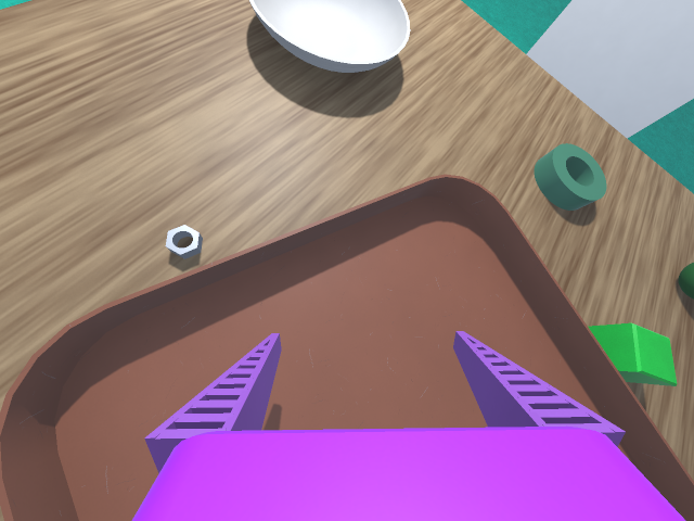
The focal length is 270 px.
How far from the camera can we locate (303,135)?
0.206 m

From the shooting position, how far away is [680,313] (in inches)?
9.80

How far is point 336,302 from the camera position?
169mm

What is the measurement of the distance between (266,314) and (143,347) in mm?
61

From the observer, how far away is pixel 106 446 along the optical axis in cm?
12.2

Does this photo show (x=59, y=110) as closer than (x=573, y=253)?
Yes

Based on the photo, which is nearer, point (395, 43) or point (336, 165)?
point (336, 165)

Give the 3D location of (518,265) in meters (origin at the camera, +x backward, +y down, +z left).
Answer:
(-0.202, 0.004, -0.130)

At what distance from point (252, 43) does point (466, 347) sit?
0.274 metres

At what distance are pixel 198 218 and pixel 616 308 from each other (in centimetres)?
33.8

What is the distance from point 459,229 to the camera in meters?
0.211

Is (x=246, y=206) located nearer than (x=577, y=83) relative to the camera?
Yes

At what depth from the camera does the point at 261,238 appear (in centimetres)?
17.3

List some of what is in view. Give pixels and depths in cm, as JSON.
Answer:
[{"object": "tray", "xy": [341, 356], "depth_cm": 15.9}, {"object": "bowl", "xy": [337, 30], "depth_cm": 24.6}, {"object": "block", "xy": [638, 353], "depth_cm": 17.8}, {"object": "nut", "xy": [180, 234], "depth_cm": 15.7}]

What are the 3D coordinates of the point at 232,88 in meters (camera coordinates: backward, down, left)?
(-0.203, -0.130, 0.087)

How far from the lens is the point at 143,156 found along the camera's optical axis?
17.0 cm

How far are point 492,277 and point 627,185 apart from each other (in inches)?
9.15

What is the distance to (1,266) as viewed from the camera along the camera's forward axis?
0.443 ft
